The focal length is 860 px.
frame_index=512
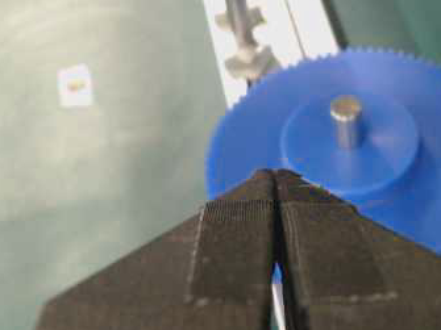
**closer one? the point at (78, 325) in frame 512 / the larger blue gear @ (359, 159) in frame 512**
The point at (78, 325) in frame 512.

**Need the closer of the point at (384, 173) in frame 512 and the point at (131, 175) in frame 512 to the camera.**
The point at (384, 173) in frame 512.

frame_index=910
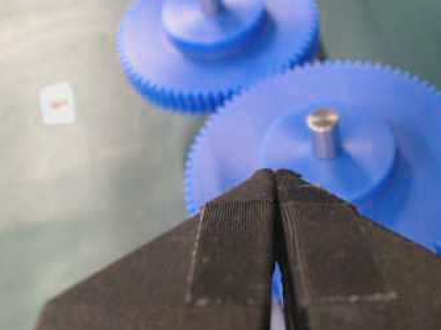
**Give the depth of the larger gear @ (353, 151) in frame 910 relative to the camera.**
34.6 cm.

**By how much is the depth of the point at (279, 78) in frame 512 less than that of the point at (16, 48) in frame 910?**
14.3 cm.

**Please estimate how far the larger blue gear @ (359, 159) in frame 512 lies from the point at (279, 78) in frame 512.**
6.8 cm.

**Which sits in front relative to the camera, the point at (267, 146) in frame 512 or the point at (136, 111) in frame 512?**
The point at (267, 146) in frame 512.

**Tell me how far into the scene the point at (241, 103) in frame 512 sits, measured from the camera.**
38.0 cm.

